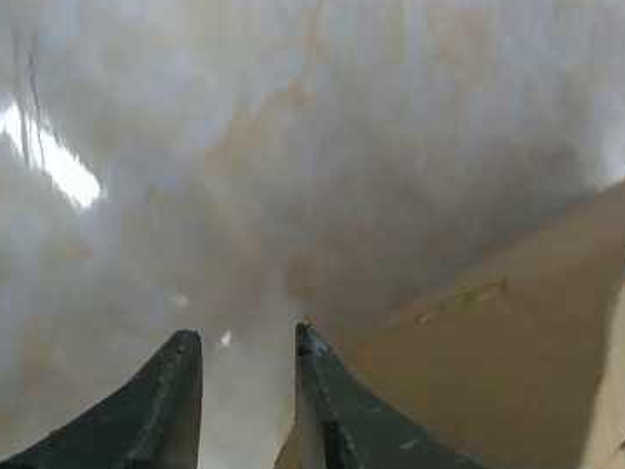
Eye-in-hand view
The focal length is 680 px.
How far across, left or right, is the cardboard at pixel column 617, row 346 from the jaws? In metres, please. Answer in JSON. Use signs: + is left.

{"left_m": -0.063}

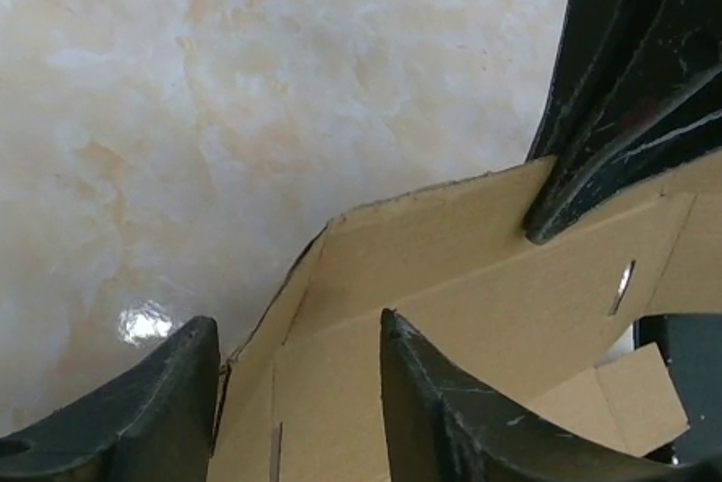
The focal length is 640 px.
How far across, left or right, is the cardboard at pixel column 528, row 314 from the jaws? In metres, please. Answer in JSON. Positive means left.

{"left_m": -0.086}

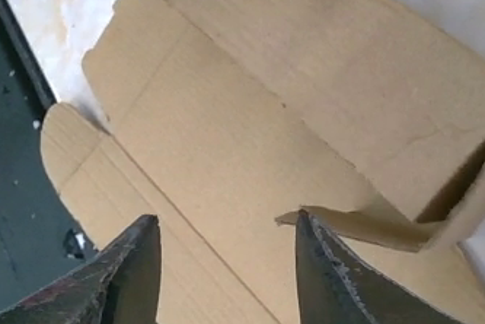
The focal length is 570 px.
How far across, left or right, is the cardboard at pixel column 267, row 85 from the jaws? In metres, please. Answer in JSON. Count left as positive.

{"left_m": -0.012}

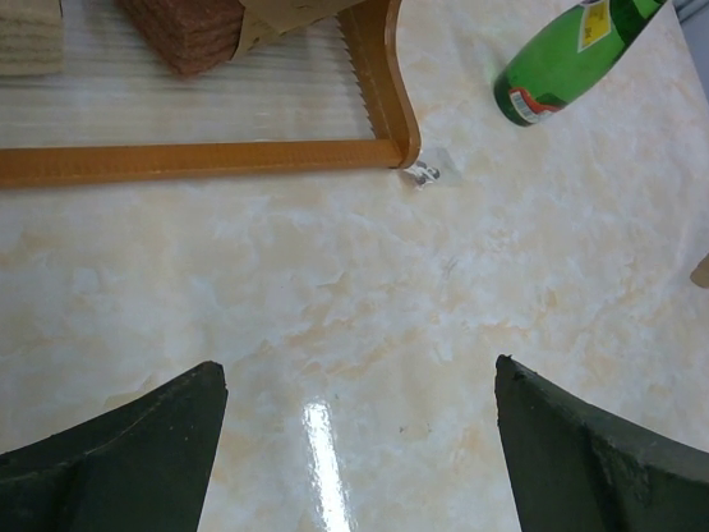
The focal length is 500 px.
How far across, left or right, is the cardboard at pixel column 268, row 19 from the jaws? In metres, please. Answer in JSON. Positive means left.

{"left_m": 0.053}

